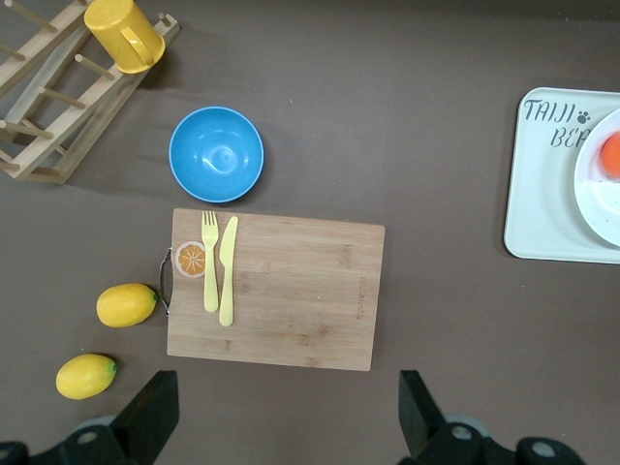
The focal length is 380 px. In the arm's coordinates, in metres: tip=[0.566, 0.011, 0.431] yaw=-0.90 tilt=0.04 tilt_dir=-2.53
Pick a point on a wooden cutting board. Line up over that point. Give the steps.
Wooden cutting board: at (306, 273)
Spot straight below the gripper: (307, 241)
Offset right in the image ~ -0.003 m
Offset up in the image ~ -0.052 m
Image right, in the arm's axes = (cos(yaw), sin(yaw)) = (cos(-0.90), sin(-0.90)) = (0.622, -0.783)
Image up, in the arm's axes = (-sin(yaw), cos(yaw)) = (0.783, 0.622)
Move = offset right * image right + offset up * image up = -0.003 * (0.622, -0.783) + (-0.052) * (0.783, 0.622) = (-0.043, -0.030) m
Target = tip + move = (0.566, 0.011) + (-0.043, -0.030) = (0.523, -0.019) m
Length of the move = sqrt((-0.043)**2 + (-0.030)**2) = 0.052 m
Lined up before moving (within 0.02 m)? 0.052 >= 0.02, so no
